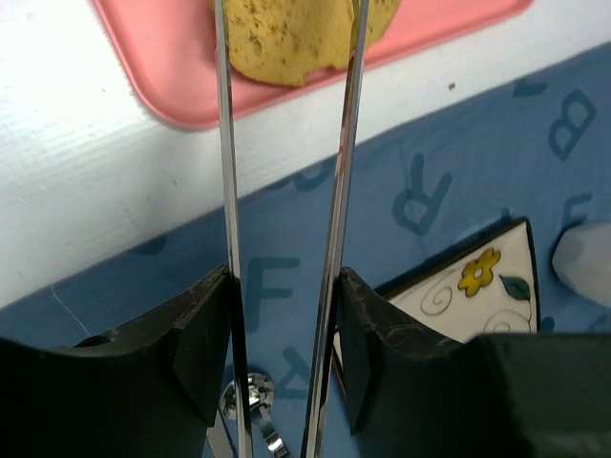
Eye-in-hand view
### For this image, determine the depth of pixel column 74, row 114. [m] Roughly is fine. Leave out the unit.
0.19

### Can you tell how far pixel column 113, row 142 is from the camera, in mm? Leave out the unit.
204

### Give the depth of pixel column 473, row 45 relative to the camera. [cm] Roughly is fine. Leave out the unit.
28

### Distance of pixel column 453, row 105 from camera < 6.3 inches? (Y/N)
N

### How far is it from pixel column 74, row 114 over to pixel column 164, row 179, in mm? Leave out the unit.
55

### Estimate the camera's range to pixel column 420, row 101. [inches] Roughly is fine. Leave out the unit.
11

